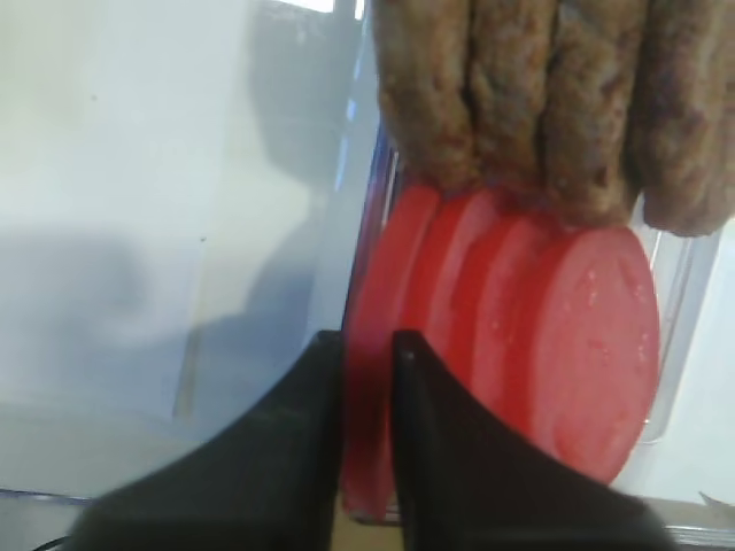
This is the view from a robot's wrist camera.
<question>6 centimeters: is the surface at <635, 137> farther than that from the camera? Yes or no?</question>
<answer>yes</answer>
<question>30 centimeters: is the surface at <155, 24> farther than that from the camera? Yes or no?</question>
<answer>no</answer>
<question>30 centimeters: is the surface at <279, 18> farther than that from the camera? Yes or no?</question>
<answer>no</answer>
